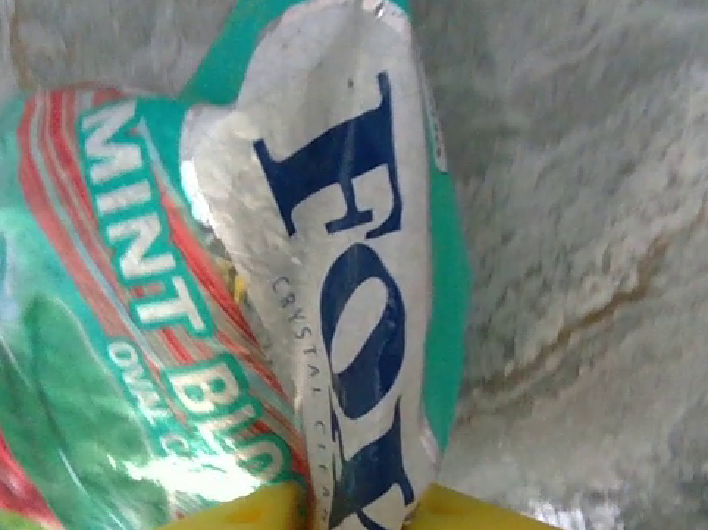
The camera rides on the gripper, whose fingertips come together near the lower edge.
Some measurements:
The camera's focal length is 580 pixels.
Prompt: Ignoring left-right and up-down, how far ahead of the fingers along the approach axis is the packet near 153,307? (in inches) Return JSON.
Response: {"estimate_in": 0.3}

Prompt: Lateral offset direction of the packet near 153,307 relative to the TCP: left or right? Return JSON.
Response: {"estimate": "left"}

